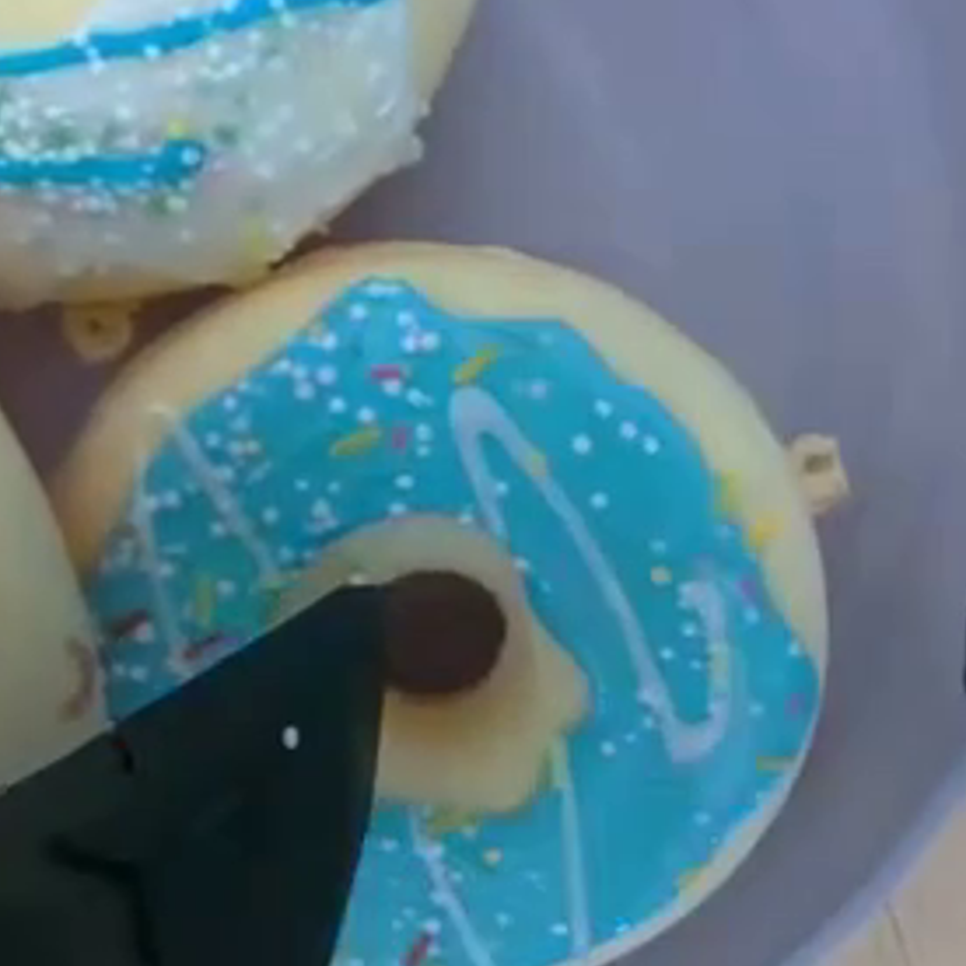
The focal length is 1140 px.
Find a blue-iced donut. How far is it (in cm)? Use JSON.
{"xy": [432, 411], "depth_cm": 10.2}
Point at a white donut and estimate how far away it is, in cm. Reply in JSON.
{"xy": [82, 124], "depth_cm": 9.6}
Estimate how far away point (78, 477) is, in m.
0.10
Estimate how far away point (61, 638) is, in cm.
9.1
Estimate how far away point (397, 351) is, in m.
0.10
